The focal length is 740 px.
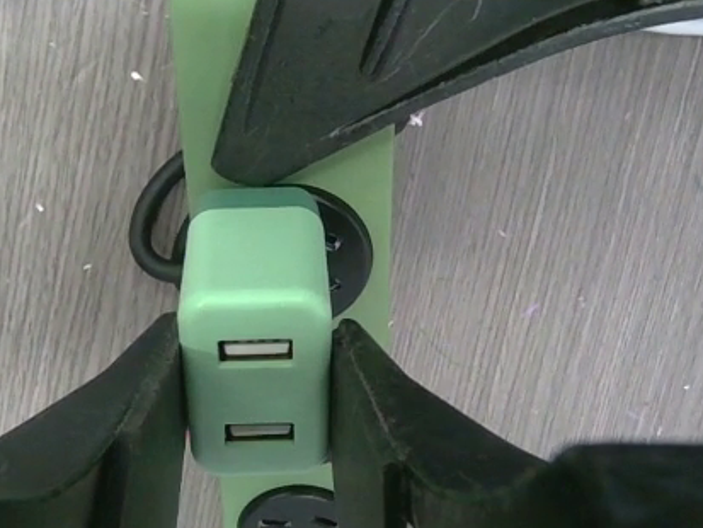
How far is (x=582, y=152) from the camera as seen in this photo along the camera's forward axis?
283 mm

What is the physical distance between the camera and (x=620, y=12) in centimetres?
12.9

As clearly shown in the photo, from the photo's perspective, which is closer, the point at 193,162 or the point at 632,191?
the point at 193,162

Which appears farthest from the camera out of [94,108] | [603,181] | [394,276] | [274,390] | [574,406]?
[574,406]

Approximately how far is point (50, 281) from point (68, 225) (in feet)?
0.061

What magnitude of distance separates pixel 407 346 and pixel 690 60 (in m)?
0.153

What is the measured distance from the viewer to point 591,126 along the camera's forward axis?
281 millimetres

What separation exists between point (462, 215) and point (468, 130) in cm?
3.0

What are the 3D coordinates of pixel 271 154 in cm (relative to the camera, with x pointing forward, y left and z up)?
(14.8, 1.6, 2.2)

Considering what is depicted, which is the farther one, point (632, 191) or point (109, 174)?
point (632, 191)

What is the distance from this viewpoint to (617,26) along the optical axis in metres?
0.131

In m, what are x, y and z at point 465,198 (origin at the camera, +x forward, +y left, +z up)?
(0.269, -0.040, 0.024)

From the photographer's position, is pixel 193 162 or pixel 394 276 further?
pixel 394 276

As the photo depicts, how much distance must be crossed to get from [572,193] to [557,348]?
61 mm

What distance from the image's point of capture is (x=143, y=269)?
0.219 m

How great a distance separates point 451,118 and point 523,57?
125 mm

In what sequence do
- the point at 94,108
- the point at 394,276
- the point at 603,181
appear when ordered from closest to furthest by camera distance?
the point at 94,108, the point at 394,276, the point at 603,181

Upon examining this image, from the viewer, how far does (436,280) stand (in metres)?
0.272

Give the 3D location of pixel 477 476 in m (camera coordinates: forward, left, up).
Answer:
(0.073, -0.012, -0.020)

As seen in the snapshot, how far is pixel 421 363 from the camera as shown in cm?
27.8

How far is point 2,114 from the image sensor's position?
8.03 inches

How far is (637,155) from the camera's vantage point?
0.292m

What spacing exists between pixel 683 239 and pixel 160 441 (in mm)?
260
